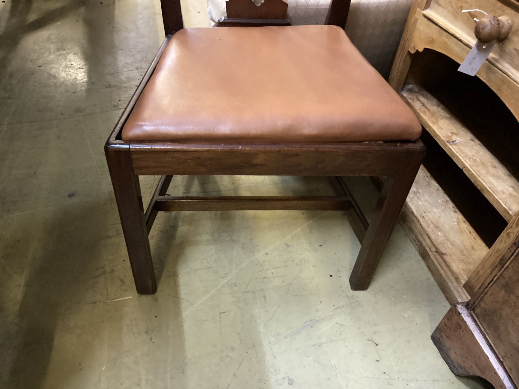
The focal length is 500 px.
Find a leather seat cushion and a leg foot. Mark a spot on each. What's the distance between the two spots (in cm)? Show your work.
Leather seat cushion: at (267, 89), depth ~ 90.2 cm
Leg foot: at (131, 218), depth ~ 94.9 cm
Gap across the image ~ 34.5 cm
Depth gap = 94.9 - 90.2 = 4.7 cm
Distance = sqrt(gap across the image**2 + depth gap**2) = sqrt(34.5**2 + 4.7**2) = 34.8 cm
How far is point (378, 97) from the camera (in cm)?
91.0
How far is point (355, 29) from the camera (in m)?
1.329
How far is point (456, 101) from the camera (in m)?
1.286
